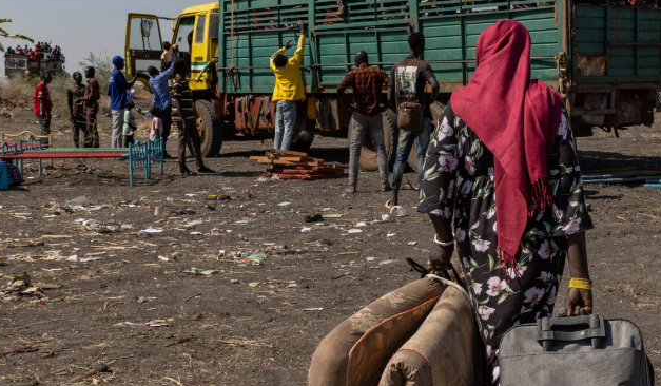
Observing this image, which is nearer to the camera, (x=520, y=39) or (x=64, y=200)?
(x=520, y=39)

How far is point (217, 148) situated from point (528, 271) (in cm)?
1265

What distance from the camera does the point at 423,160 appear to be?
342 cm

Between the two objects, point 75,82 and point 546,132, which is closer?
point 546,132

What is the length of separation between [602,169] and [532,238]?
997 centimetres

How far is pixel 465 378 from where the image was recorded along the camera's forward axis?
3.14m

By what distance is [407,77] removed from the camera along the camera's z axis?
9610 millimetres

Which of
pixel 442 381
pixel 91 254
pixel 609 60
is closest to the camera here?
pixel 442 381

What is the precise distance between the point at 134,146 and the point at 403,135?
14.2 ft

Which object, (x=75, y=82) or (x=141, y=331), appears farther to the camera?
(x=75, y=82)

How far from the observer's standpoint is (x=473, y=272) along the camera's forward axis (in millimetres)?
3256

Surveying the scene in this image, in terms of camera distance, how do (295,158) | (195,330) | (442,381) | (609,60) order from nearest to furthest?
(442,381)
(195,330)
(609,60)
(295,158)

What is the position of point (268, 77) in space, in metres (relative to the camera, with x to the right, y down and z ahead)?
(-0.91, -1.72, 14.44)

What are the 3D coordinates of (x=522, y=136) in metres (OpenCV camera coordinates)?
(0.62, -0.18, 3.06)

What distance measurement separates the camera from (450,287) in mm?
3349

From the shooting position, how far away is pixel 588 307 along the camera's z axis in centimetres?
305

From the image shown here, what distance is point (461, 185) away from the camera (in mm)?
3259

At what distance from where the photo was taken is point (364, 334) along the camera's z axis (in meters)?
3.07

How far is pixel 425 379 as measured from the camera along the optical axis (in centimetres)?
293

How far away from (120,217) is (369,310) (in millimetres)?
7474

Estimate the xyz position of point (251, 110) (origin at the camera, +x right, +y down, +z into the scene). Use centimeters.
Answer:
(-119, -127, 1493)

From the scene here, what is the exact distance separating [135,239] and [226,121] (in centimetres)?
687

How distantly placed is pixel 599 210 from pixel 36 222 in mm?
5703
